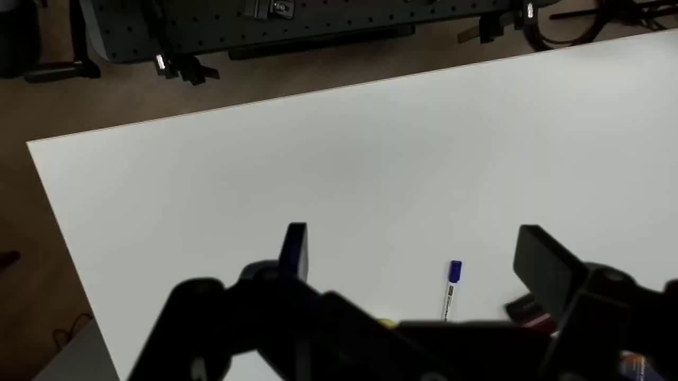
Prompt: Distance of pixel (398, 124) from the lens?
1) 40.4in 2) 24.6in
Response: 2) 24.6in

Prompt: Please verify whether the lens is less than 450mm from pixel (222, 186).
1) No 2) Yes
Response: 1) No

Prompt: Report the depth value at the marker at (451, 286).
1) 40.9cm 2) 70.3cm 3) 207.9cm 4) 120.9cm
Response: 2) 70.3cm

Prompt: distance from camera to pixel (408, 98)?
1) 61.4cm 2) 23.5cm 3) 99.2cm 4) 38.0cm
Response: 1) 61.4cm

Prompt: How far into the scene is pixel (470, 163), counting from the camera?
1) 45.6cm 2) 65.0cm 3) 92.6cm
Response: 2) 65.0cm

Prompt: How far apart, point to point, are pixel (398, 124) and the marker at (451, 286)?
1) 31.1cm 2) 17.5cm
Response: 1) 31.1cm

